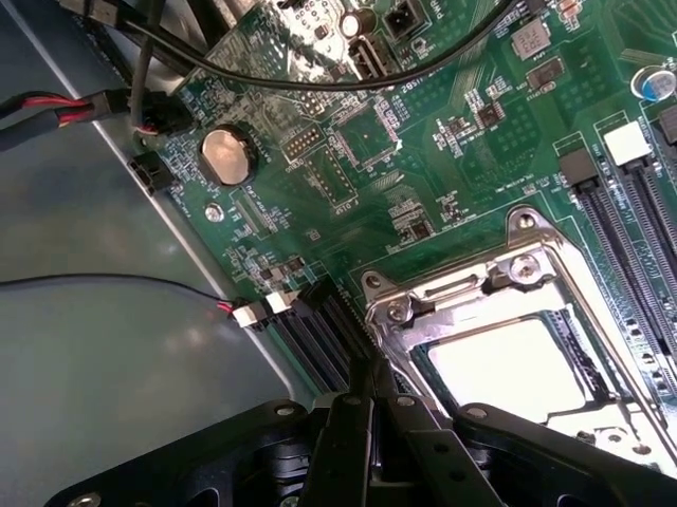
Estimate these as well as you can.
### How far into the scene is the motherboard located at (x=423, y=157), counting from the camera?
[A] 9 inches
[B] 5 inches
[B] 5 inches

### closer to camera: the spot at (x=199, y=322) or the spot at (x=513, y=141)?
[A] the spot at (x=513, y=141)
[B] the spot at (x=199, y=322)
[A] the spot at (x=513, y=141)

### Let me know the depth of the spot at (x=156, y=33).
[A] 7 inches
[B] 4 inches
[B] 4 inches

